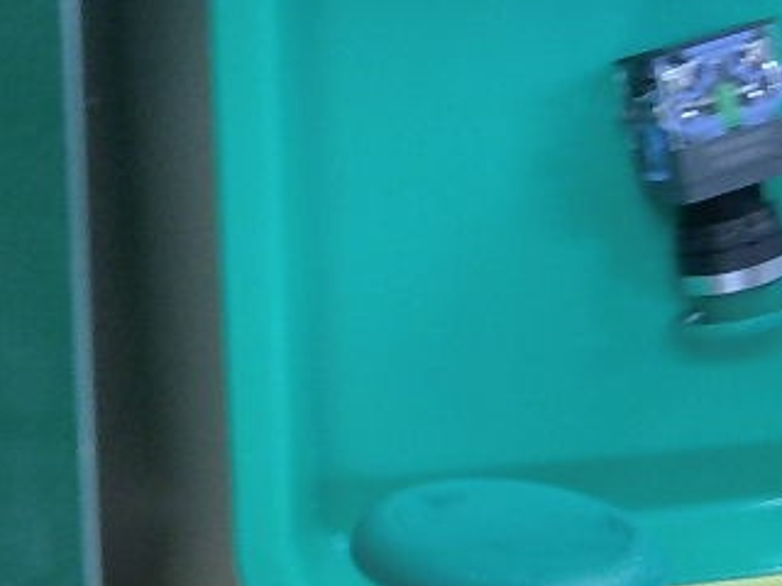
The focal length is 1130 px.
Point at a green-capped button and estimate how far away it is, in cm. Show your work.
Location: (494, 557)
Edges: (352, 548), (661, 570)
Size in the image = √((661 - 352)² + (570 - 548)²) = 310 px
Actual size ≈ 3.8 cm
Depth = focal length · actual size / size in the image = 1130 · 3.8 / 310 = 13.9 cm
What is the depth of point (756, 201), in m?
0.30
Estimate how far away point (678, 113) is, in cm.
28.3
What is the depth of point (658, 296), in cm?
32.0
